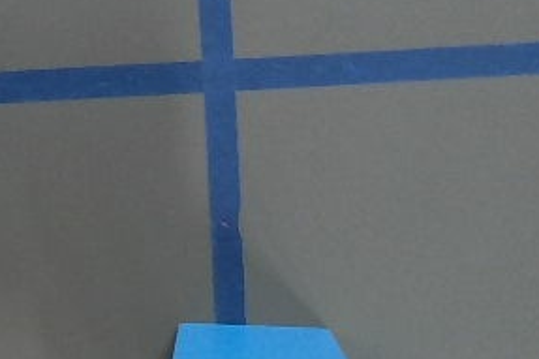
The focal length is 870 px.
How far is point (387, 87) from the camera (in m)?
0.273
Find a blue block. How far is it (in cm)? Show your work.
Position in the image: (299, 352)
Edges: (173, 354), (340, 350)
Size in the image = sqrt((340 - 173)^2 + (354 - 350)^2) = 167 px
Real size ≈ 4.8 cm
Depth = focal length * real size / size in the image = 870 * 4.8 / 167 = 25.0 cm
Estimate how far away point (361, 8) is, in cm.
27.1
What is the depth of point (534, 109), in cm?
27.2
